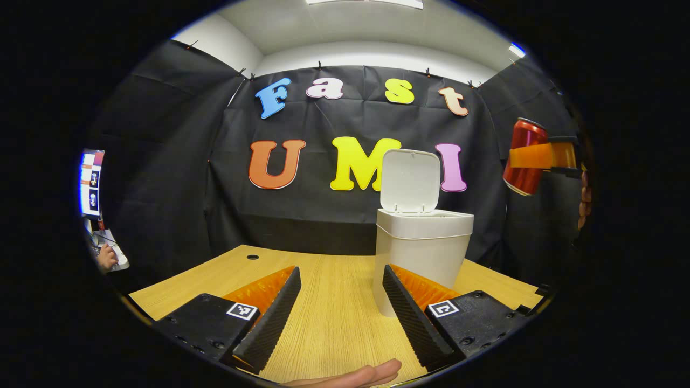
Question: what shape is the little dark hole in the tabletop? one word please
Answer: round

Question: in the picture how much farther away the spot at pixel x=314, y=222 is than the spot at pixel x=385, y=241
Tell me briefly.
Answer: Around 39.7 cm deeper.

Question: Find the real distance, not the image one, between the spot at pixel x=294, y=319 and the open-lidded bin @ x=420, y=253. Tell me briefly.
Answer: Around 31.3 cm.

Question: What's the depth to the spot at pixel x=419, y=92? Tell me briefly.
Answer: 81.8 cm.

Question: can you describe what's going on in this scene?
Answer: it's a fisheye view over a light wooden table, with two gripper fingers reaching in from the bottom and a white bin with its lid up in front of them. on the right, another orange gripper is holding a red can. black sheeting hangs behind it all, with colorful letters spelling fast umi.

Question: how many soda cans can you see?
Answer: there's just one can, over on the right.

